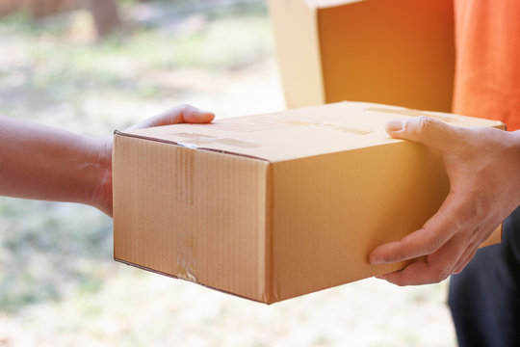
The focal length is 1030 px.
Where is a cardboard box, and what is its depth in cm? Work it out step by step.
Position in the image: (274, 198)
Edges: (116, 215), (500, 125)
Size in the image = √((500 − 116)² + (215 − 125)²) = 394 px
True size ≈ 31.0 cm
Distance = focal length × true size ÷ size in the image = 1030 × 31.0 ÷ 394 = 81.0 cm
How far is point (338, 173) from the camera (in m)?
0.79
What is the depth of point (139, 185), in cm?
83.7
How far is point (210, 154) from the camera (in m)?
0.78
